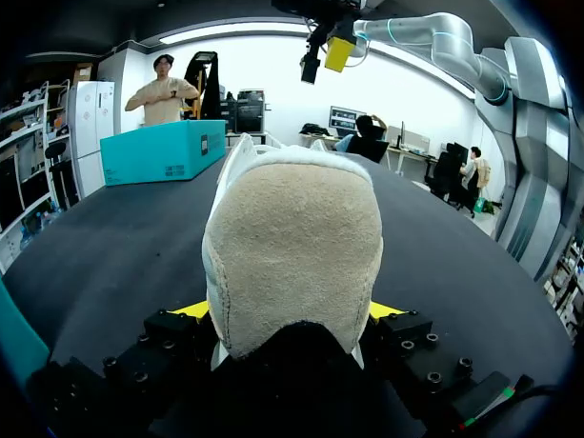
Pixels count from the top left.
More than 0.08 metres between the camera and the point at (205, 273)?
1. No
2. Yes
2

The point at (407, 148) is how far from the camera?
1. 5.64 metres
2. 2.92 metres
2

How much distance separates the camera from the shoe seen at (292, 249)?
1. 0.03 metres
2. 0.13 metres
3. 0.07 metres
3

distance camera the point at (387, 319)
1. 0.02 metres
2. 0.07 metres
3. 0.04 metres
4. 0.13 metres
2

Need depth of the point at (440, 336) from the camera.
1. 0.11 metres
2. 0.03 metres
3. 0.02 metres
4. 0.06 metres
1

